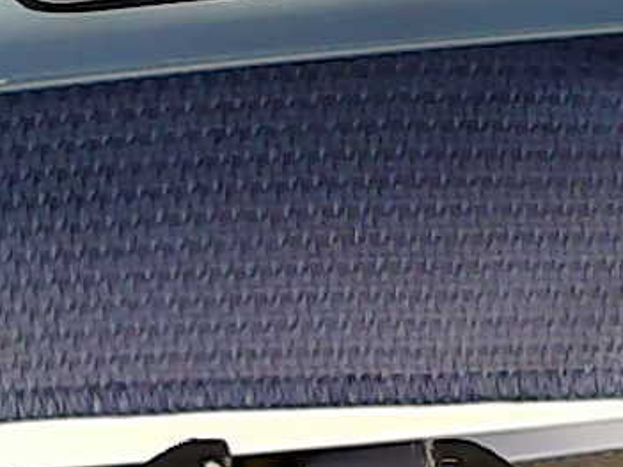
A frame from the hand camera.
What's the distance to point (153, 114) from the camera position in mm? Roughly is fine. Answer: Looks like 228 millimetres.
What's the distance to the blue carpet seen at (247, 233) from the camera position in mm? Roughly is fine. Answer: Looks like 230 millimetres.
What's the distance to point (323, 80) from the camera position in mm? Roughly is fine. Answer: Looks like 228 millimetres.
What's the distance to point (153, 205) from the camera position in mm? Roughly is fine. Answer: Looks like 230 millimetres.
